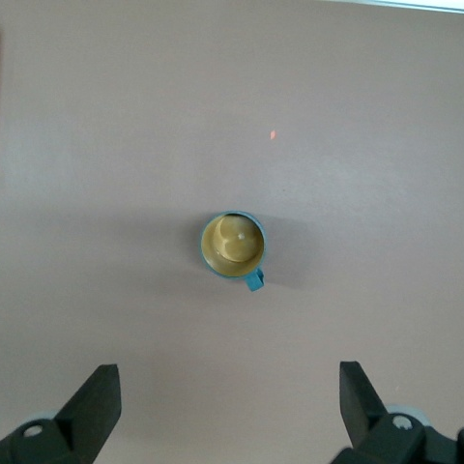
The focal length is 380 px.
Projected onto the approach axis, the distance from the fingertips to the cup @ 231,246 comes to 36.2 cm.
